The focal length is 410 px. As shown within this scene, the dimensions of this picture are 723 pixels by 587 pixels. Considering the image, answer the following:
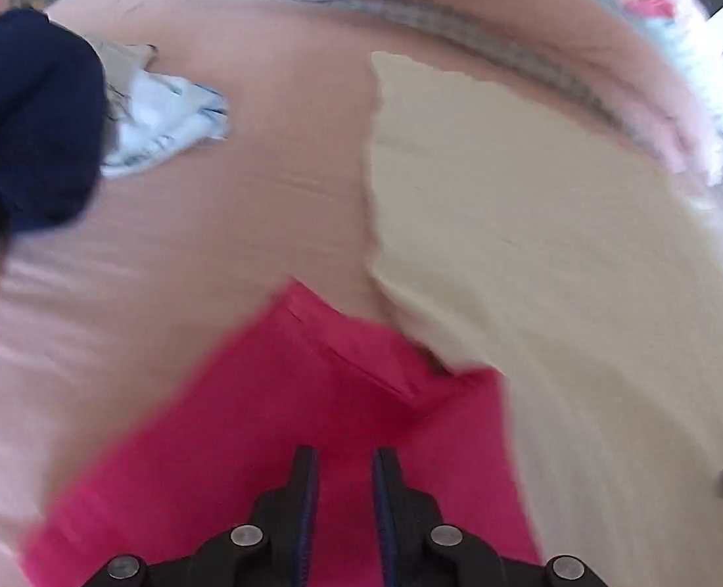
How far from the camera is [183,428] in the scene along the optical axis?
0.133 meters

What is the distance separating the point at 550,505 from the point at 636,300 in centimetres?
19.7

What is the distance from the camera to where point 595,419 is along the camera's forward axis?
20.0cm

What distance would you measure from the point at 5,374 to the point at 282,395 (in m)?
0.154

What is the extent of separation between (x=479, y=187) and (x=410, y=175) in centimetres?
5.7

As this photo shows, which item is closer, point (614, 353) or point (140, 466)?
point (140, 466)

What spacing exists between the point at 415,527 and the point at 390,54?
530 millimetres

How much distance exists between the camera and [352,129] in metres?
0.324

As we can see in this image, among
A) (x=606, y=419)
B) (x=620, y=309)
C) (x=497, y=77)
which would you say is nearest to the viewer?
(x=606, y=419)

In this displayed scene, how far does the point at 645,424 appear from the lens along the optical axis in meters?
0.206

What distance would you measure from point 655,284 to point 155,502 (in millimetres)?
394

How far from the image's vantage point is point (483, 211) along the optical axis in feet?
0.936

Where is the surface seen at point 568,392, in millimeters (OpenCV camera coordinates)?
(119, 53, 207)

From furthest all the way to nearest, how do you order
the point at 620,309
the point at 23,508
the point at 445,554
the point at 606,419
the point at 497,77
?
the point at 497,77, the point at 620,309, the point at 606,419, the point at 23,508, the point at 445,554

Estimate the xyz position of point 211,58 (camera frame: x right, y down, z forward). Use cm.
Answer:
(-16.4, -27.6, 38.9)

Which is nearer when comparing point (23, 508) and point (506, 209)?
point (23, 508)

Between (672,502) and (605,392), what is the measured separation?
0.090 m

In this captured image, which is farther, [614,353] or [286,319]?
[614,353]

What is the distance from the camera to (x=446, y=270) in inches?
9.53

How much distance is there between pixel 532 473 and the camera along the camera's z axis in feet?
0.576

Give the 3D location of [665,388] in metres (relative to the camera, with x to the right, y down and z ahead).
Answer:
(0.221, 0.058, 0.229)

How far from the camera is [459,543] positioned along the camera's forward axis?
0.059 meters

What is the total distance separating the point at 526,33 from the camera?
0.512 m
